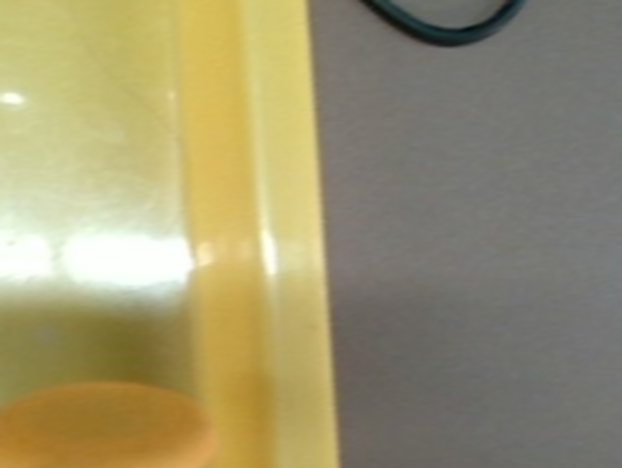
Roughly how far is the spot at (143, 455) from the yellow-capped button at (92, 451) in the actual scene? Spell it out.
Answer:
Eight millimetres.
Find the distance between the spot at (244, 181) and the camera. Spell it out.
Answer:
One hundred eighty-two millimetres.
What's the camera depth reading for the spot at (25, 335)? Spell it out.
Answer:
One hundred eighty-nine millimetres.
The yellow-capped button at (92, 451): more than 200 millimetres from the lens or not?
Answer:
No.
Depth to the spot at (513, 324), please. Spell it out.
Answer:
Two hundred twenty-three millimetres.
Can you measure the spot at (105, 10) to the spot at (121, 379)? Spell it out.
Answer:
Eighty-six millimetres.
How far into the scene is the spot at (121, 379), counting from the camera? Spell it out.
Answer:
One hundred ninety-four millimetres.
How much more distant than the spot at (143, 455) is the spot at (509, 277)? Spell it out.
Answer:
Ninety-five millimetres.
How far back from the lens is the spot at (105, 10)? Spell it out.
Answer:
Two hundred one millimetres.
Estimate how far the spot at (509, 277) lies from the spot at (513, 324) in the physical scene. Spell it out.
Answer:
Twelve millimetres.
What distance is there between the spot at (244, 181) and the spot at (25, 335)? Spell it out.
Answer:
Sixty-one millimetres.
